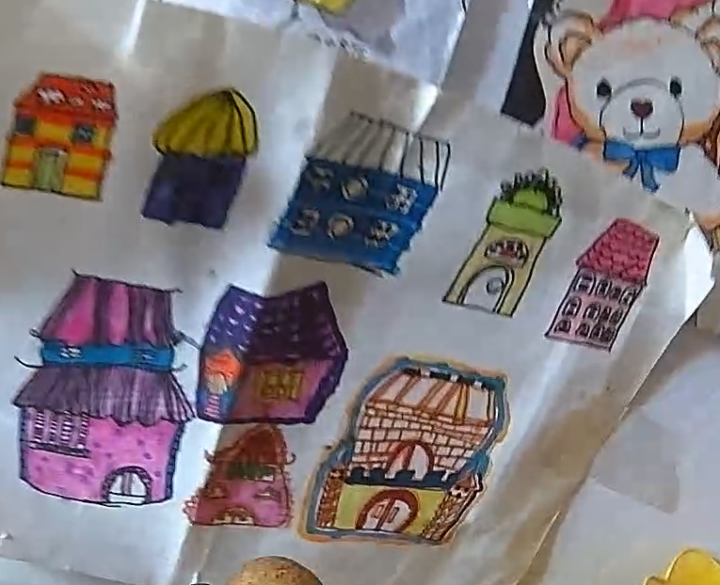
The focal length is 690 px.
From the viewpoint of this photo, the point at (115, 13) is twenty-two centimetres away.
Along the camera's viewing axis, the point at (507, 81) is twenty-six centimetres out.
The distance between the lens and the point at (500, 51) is twenty-six centimetres.
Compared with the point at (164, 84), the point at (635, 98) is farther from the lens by four centimetres.
